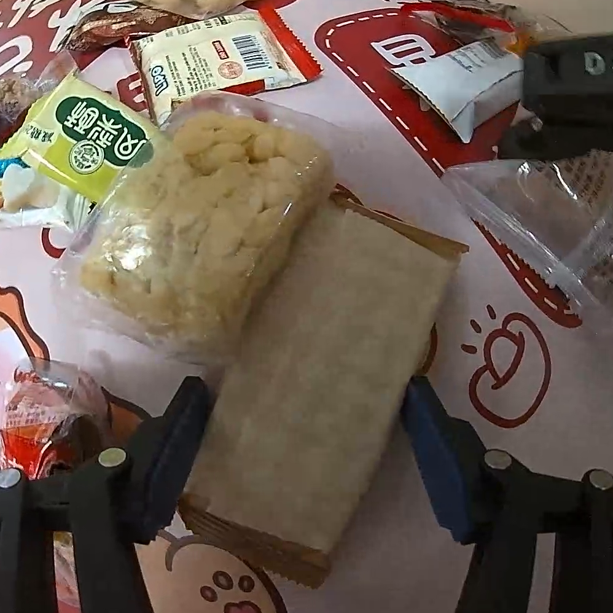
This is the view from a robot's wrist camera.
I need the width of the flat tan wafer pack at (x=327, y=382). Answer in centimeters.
5.1 cm
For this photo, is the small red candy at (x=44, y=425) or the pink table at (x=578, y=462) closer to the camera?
the small red candy
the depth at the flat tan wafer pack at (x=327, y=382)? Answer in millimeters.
107 mm
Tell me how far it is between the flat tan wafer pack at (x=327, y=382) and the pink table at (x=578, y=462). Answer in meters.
0.125 m
